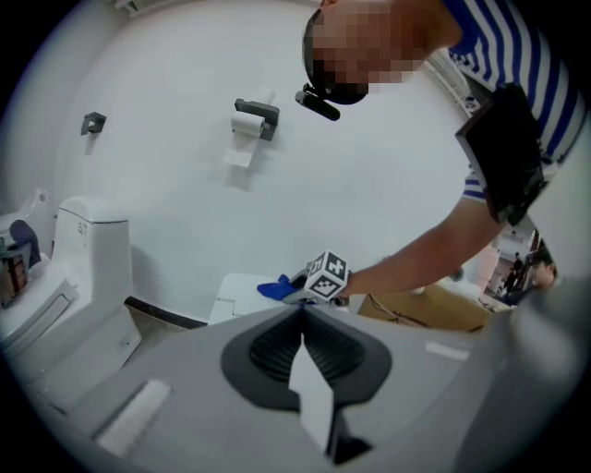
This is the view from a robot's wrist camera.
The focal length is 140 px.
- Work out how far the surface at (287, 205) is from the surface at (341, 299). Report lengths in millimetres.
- My estimate is 411 mm.
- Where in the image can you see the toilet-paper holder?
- (251, 119)
